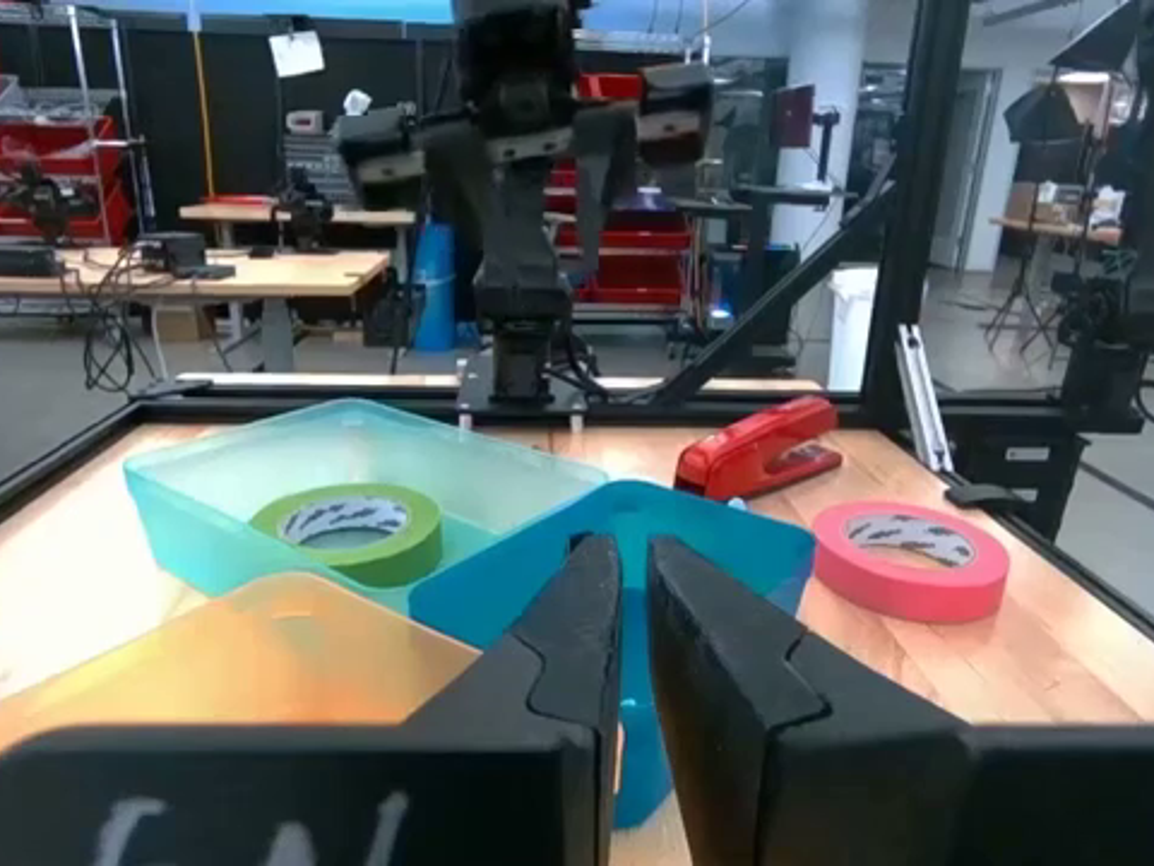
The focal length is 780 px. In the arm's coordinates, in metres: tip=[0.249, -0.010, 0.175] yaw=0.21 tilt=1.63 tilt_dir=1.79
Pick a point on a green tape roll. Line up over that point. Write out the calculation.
Green tape roll: pixel (349, 520)
Going straight down, the gripper lands: below the image
Offset right in the image ≈ -0.152 m
Offset up in the image ≈ 0.378 m
Image right, in the arm's axes = (cos(yaw), sin(yaw)) = (cos(0.21), sin(0.21)) = (0.978, 0.208)
Image up, in the arm's axes = (-sin(yaw), cos(yaw)) = (-0.208, 0.978)
Move = offset right × image right + offset up × image up = -0.152 × (0.978, 0.208) + 0.378 × (-0.208, 0.978) = (-0.227, 0.338) m
Target = tip + move = (0.249, -0.010) + (-0.227, 0.338) = (0.022, 0.328) m
Distance to move = √((-0.227)² + 0.338²) = 0.407 m
Lined up before moving (within 0.02 m)? 0.407 ≥ 0.02, so no
